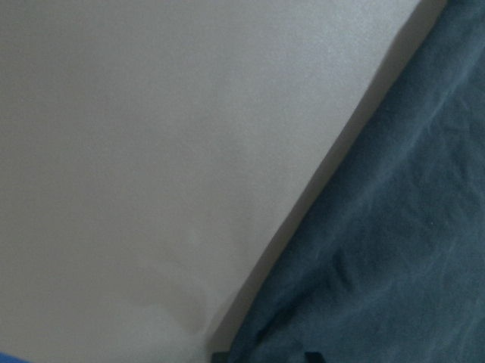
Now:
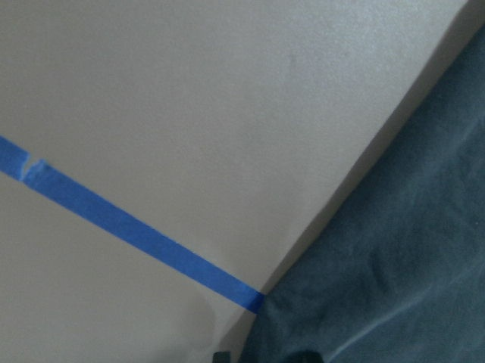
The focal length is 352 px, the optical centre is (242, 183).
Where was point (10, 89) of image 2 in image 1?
out of view
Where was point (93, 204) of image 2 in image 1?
out of view
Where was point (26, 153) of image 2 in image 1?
out of view
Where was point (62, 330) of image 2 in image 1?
out of view
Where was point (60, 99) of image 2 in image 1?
out of view
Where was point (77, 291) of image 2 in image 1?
out of view
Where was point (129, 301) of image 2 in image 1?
out of view
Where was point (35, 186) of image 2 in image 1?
out of view
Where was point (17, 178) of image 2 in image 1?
out of view
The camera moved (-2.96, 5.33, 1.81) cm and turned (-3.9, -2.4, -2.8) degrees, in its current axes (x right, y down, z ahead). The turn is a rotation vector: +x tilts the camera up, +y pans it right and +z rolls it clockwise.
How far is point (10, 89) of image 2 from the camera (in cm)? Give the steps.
Same point in image 1: out of view, so can't triangulate
Estimated depth ≈ 11.4 cm
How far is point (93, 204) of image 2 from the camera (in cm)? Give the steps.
Same point in image 1: out of view, so can't triangulate
Estimated depth ≈ 13.3 cm
